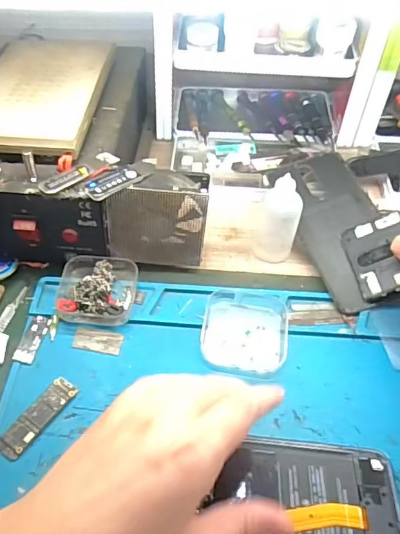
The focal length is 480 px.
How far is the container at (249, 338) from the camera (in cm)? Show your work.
Edge pixels: (200, 332), (288, 332)
Real size ≈ 6.8 cm
Size in the image = 288 − 200 = 88 px
Depth = focal length × real size / size in the image = 480 × 6.8 / 88 = 37.1 cm
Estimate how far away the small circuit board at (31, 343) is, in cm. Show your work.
Edge pixels: (44, 316), (22, 363)
Real size ≈ 4.1 cm
Size in the image = √((44 − 22)² + (363 − 316)²) = 52 px
Depth = focal length × real size / size in the image = 480 × 4.1 / 52 = 37.8 cm
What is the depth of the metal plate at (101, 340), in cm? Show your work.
Edge pixels: (74, 335), (122, 345)
Real size ≈ 3.8 cm
Size in the image = √((122 − 74)² + (345 − 335)²) = 49 px
Depth = focal length × real size / size in the image = 480 × 3.8 / 49 = 37.2 cm
